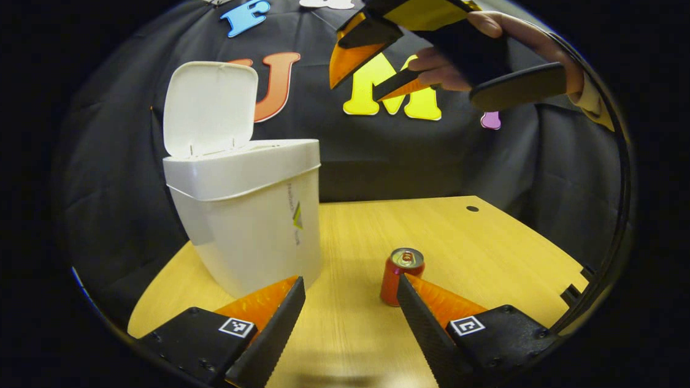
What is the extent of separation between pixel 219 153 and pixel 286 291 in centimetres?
29.2

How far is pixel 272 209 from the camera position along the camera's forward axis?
0.216m

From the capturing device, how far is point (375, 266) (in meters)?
0.386

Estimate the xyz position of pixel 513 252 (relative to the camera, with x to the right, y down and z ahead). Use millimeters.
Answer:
(465, 180, 369)

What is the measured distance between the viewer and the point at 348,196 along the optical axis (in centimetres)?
67.9

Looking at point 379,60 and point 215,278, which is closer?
point 215,278

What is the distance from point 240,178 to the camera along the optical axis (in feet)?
0.552

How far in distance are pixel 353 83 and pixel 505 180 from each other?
0.796m

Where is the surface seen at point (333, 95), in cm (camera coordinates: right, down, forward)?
(-3.7, -33.2, 51.8)

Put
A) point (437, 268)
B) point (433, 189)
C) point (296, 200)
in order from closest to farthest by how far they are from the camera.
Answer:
1. point (296, 200)
2. point (437, 268)
3. point (433, 189)

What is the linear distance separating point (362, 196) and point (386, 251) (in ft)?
0.955

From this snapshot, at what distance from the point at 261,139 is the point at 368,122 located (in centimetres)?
32.9

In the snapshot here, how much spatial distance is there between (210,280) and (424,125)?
77.2 cm

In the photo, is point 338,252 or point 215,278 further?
point 338,252

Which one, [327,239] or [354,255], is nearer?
[354,255]

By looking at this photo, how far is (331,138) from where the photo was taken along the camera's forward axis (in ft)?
1.858

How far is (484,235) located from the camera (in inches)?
18.39

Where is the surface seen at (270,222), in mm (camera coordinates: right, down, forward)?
(-88, 37, 217)

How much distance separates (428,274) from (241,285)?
35.2 centimetres

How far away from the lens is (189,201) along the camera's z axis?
0.171 m

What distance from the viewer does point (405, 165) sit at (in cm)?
63.9

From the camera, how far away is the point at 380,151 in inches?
23.77

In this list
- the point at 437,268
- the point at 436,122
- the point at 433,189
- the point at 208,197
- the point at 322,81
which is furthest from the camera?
the point at 433,189
